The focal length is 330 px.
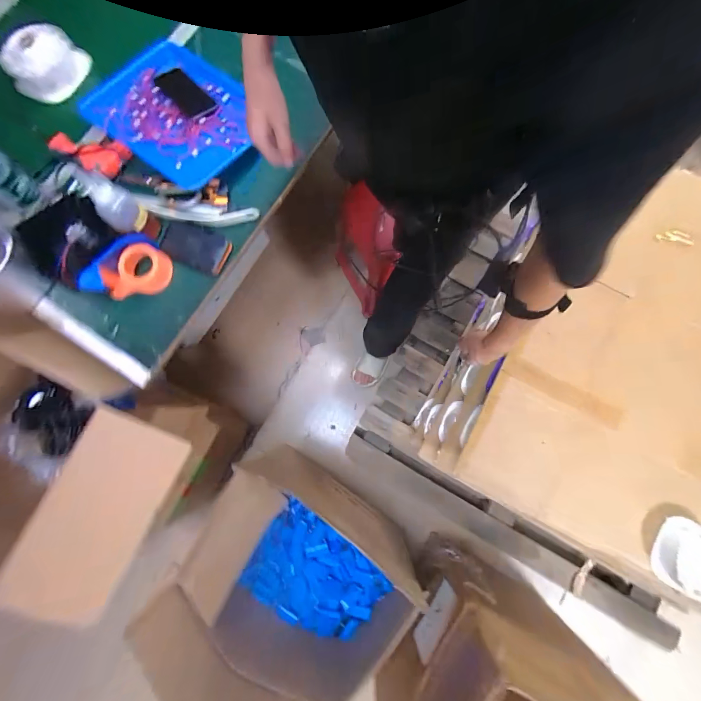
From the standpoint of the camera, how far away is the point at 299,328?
1315mm

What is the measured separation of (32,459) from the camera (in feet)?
2.921

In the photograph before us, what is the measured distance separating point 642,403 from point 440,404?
18.29 inches

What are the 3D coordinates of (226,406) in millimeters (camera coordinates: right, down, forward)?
(-441, 200, 1175)

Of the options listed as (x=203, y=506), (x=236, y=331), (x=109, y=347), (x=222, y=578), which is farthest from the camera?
(x=236, y=331)

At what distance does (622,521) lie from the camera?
28.74 inches

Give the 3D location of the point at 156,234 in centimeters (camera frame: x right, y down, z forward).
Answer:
(-36.8, -22.0, 62.5)

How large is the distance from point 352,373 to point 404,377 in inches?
8.20

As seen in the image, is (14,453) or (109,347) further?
(14,453)

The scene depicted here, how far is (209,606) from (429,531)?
728 mm

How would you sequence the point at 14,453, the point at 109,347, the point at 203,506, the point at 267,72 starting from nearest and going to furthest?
the point at 267,72, the point at 109,347, the point at 14,453, the point at 203,506

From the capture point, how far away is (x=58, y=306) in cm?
61.0

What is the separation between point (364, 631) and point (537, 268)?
1.164 m

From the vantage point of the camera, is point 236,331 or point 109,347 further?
point 236,331

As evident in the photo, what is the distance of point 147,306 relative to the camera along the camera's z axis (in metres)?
0.615

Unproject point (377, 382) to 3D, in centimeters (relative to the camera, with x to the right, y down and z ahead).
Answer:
(10.6, 12.7, 129.1)

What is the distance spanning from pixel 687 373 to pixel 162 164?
1.172 metres

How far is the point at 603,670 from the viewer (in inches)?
31.58

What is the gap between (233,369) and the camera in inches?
50.03

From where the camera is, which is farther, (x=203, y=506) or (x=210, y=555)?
(x=203, y=506)

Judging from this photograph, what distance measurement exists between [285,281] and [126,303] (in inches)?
28.20

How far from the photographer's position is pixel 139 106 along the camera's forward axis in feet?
2.122

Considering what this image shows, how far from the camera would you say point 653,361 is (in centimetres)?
75.4
